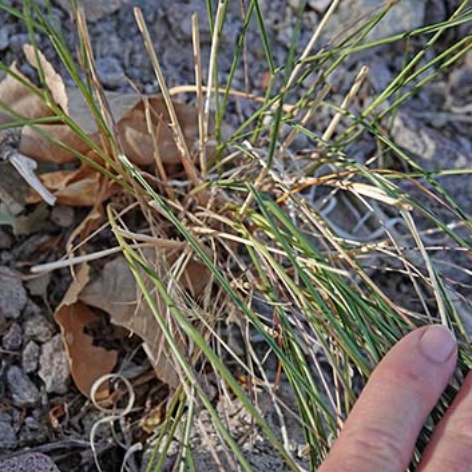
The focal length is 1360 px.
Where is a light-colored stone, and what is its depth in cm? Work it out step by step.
Pixel: (54, 365)
Endpoints: (52, 338), (56, 392)
Size in the image = √((56 − 52)² + (392 − 338)²) = 54 px
Physical size ≈ 1.6 cm
Distance = focal length × physical size ÷ size in the image = 1360 × 1.6 ÷ 54 = 40.3 cm
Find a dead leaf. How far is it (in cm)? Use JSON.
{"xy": [86, 119], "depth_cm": 41.7}
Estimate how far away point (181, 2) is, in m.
0.484
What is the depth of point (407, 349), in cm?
35.4
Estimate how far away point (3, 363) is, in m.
0.406
